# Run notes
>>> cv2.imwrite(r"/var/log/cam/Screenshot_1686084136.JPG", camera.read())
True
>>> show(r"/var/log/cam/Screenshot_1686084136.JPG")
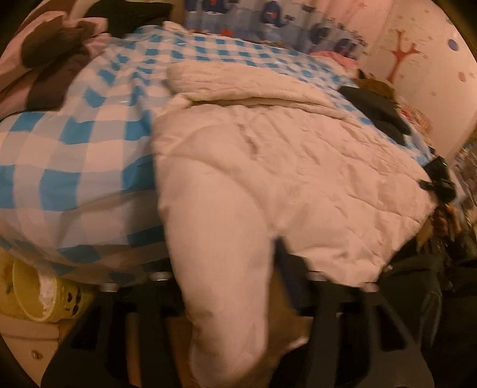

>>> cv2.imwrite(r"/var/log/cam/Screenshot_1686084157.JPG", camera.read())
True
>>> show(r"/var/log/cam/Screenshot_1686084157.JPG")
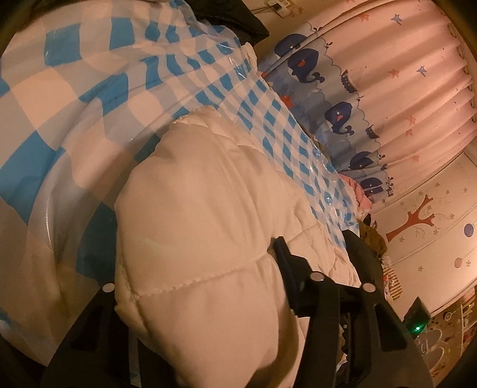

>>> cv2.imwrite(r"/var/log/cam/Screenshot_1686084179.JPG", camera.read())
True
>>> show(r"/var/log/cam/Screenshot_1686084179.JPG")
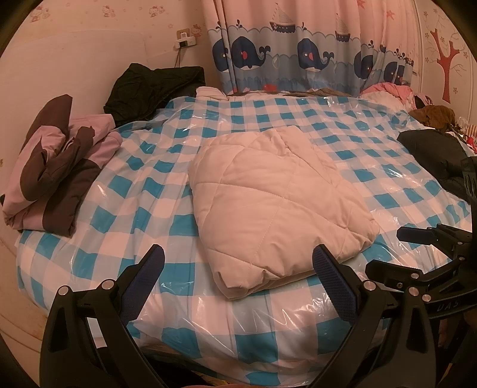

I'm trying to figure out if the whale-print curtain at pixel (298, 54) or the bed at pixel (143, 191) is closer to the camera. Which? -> bed
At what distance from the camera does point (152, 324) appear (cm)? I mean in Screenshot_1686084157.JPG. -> 5.0
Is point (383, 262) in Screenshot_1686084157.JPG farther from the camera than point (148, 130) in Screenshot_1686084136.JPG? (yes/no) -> yes
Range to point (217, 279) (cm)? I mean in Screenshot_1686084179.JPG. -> 21.0
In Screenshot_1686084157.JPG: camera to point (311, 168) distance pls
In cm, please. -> 73.9
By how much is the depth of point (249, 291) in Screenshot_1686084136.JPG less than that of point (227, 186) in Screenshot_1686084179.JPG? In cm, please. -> 19.6
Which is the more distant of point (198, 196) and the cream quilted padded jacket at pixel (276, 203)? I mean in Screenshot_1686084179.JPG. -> point (198, 196)
